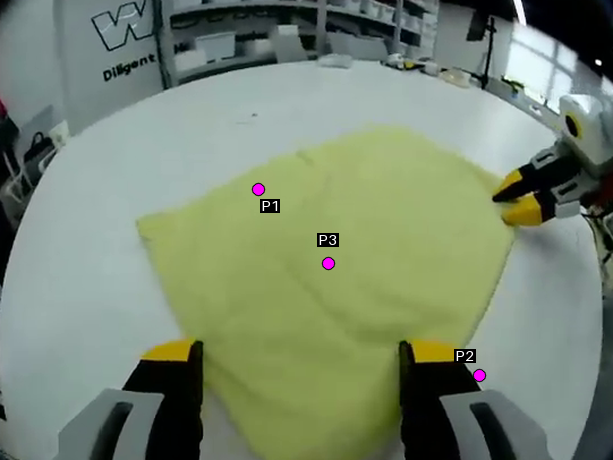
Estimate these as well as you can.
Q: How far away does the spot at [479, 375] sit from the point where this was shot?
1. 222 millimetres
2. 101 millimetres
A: 2
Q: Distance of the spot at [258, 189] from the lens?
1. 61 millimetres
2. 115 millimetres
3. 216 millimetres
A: 3
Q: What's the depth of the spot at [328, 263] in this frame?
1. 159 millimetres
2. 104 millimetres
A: 1
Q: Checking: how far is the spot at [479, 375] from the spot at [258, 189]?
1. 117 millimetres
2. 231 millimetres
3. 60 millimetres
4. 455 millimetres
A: 2
